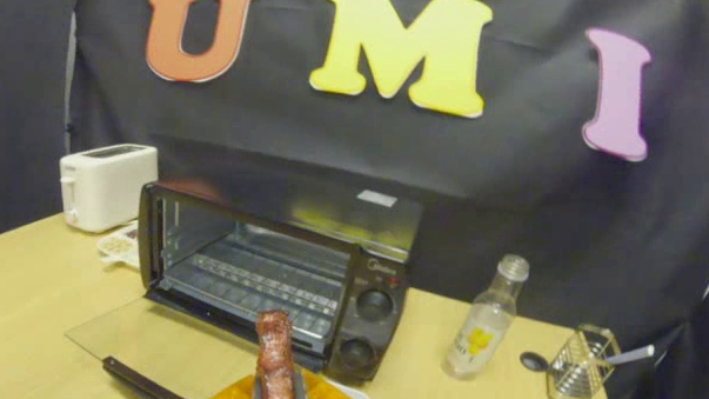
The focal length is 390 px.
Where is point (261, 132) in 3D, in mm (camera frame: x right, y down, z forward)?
(-191, -163, 768)

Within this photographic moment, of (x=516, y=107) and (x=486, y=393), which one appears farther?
(x=516, y=107)

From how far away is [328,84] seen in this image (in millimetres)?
722

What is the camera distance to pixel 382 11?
671 millimetres

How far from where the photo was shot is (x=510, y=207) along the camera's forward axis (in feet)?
2.239

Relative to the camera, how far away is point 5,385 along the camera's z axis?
219 mm

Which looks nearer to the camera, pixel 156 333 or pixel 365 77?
pixel 156 333

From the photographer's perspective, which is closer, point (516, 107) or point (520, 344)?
point (520, 344)

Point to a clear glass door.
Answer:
(152, 340)

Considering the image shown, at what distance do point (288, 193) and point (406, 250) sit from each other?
0.203 meters

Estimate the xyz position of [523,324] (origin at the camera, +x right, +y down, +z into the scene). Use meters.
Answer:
(0.318, 0.241, 0.602)

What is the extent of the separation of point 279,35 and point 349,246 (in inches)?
22.92

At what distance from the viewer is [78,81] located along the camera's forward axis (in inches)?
31.84

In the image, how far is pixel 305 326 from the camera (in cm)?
43.8

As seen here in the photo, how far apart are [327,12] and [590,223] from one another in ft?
2.292

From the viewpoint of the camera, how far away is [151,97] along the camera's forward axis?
79.6 cm

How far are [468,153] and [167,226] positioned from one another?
0.536 m

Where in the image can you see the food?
(274, 372)

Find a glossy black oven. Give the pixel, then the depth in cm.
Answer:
(282,270), 56.1 cm

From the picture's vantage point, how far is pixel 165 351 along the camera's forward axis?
364 millimetres
